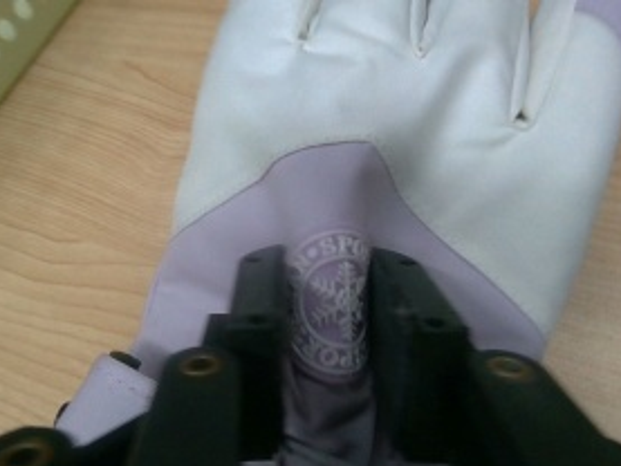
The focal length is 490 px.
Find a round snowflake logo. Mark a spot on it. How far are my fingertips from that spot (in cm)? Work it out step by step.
Where the fingertips would meet: pixel (315, 296), depth ≈ 11.2 cm
Round snowflake logo: pixel (328, 261), depth ≈ 9.8 cm
Ahead = object depth - fingertip depth = 9.8 - 11.2 = -1.4 cm
Right of the fingertips ≈ 0.1 cm
Down from the fingertips ≈ -0.8 cm
Straight-line distance = √(ahead² + right² + down²) = √((-1.4)² + 0.1² + (-0.8)²) = 1.6 cm
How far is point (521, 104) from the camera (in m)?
0.12
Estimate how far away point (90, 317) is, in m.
0.19
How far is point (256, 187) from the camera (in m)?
0.13
